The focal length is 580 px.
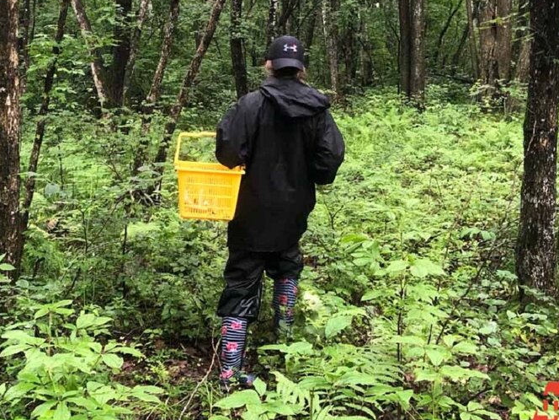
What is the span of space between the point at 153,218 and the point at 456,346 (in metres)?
3.62

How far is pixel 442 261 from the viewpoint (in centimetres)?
577

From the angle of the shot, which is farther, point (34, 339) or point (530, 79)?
point (530, 79)

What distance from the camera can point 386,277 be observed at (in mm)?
5636

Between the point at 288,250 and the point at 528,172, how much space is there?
86.9 inches

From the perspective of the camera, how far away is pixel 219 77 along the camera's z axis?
1923cm

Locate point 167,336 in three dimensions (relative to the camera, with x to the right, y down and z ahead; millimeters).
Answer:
(-908, 1018, 4628)

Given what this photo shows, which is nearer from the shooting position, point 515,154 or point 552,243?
point 552,243

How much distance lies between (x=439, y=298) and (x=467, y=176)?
5.55m

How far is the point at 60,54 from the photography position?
5.43 metres

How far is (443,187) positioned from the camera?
352 inches

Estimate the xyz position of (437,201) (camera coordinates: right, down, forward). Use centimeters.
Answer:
(212, -13, 832)

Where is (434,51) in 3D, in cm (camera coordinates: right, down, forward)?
(734, -762, 2888)

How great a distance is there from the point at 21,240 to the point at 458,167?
7.77m

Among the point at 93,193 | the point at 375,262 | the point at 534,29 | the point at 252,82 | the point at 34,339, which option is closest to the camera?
the point at 34,339

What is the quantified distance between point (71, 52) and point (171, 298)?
8.75ft

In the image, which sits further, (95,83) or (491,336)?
(95,83)

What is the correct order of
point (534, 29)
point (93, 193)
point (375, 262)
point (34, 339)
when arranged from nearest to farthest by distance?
1. point (34, 339)
2. point (375, 262)
3. point (534, 29)
4. point (93, 193)

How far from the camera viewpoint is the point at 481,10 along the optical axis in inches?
935

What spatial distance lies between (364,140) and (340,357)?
9.80m

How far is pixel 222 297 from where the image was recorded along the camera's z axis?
162 inches

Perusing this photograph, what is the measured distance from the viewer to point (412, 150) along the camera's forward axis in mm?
11072

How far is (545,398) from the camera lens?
384 centimetres
